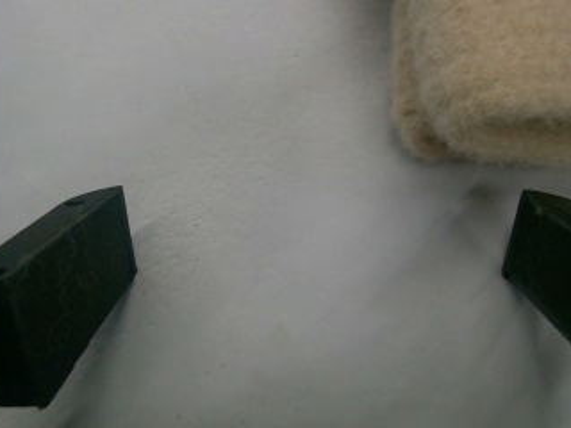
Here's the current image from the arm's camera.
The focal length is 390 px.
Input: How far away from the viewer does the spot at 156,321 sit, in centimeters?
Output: 9.1
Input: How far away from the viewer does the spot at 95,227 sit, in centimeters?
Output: 7.4
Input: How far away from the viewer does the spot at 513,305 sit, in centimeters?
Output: 9.3
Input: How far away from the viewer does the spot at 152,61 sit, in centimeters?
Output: 12.4
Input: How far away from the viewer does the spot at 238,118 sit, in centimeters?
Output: 11.5
